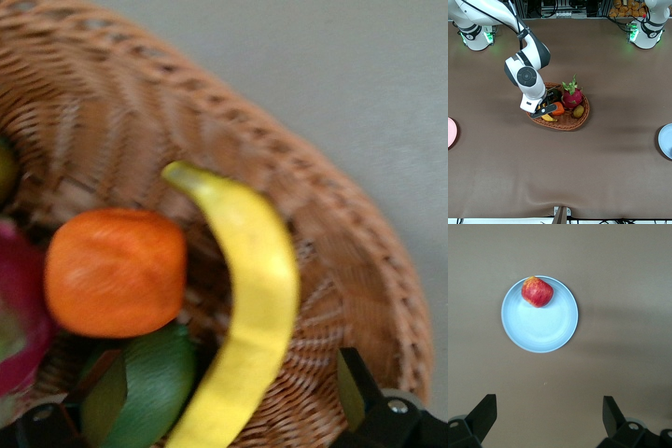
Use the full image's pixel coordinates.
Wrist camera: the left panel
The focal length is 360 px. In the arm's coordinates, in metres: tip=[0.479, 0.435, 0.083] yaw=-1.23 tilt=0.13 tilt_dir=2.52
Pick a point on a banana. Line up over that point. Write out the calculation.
Banana: at (246, 309)
Spot straight below the gripper: (241, 323)
Gap right in the image ≈ 0.002 m
Gap up in the image ≈ 0.009 m
Image right, in the arm's axes = (cos(yaw), sin(yaw)) = (cos(-1.23), sin(-1.23)) = (0.334, -0.942)
Image up, in the arm's axes = (-sin(yaw), cos(yaw)) = (0.942, 0.334)
Move = gap right × image right + gap up × image up = 0.002 × (0.334, -0.942) + 0.009 × (0.942, 0.334) = (0.009, 0.001) m
New position = tip + move = (0.479, 0.435) + (0.009, 0.001) = (0.488, 0.436) m
Distance to move = √(0.009² + 0.001²) = 0.009 m
Lined up to begin with (within 0.02 m)? 0.009 < 0.02, so yes
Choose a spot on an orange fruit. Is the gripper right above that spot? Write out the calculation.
Orange fruit: at (115, 271)
Spot straight below the gripper: (241, 323)
Gap right in the image ≈ -0.057 m
Gap up in the image ≈ 0.037 m
Image right, in the arm's axes = (cos(yaw), sin(yaw)) = (cos(-1.23), sin(-1.23)) = (0.334, -0.942)
Image up, in the arm's axes = (-sin(yaw), cos(yaw)) = (0.942, 0.334)
Move = gap right × image right + gap up × image up = -0.057 × (0.334, -0.942) + 0.037 × (0.942, 0.334) = (0.016, 0.066) m
New position = tip + move = (0.479, 0.435) + (0.016, 0.066) = (0.495, 0.501) m
Distance to move = √(0.016² + 0.066²) = 0.068 m
Lined up (within 0.02 m)? 0.068 ≥ 0.02, so no
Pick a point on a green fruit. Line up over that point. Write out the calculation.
Green fruit: at (143, 390)
Spot straight below the gripper: (241, 323)
Gap right in the image ≈ -0.053 m
Gap up in the image ≈ -0.033 m
Image right, in the arm's axes = (cos(yaw), sin(yaw)) = (cos(-1.23), sin(-1.23)) = (0.334, -0.942)
Image up, in the arm's axes = (-sin(yaw), cos(yaw)) = (0.942, 0.334)
Move = gap right × image right + gap up × image up = -0.053 × (0.334, -0.942) + (-0.033) × (0.942, 0.334) = (-0.049, 0.039) m
New position = tip + move = (0.479, 0.435) + (-0.049, 0.039) = (0.430, 0.474) m
Distance to move = √((-0.049)² + 0.039²) = 0.063 m
Lined up to begin with (within 0.02 m)? 0.063 ≥ 0.02, so no
